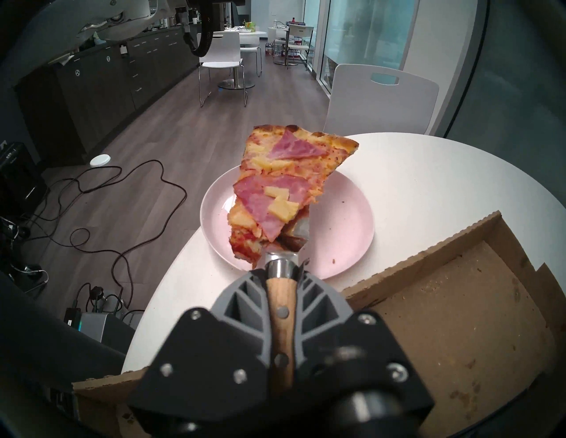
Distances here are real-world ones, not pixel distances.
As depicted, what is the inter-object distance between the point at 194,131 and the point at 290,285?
2.266m

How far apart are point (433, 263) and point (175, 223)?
1.288 meters

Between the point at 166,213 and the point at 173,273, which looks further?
the point at 166,213

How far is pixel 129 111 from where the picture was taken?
2079 millimetres

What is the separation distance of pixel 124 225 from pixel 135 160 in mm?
745

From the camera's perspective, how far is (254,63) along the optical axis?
160.67 inches

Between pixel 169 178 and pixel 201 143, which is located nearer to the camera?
pixel 169 178

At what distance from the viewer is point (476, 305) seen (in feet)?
0.566

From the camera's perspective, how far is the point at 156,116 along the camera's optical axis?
2.269 metres

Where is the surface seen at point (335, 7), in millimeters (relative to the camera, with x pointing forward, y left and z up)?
(2511, -780, 2914)

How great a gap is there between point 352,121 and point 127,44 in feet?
7.998

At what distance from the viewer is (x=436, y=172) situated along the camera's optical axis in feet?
1.114

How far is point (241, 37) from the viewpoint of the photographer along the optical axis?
2844mm

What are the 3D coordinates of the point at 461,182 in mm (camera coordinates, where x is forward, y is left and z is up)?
(324, -307, 54)

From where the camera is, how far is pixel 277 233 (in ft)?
0.404

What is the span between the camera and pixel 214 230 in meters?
0.217

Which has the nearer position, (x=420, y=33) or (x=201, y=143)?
(x=420, y=33)
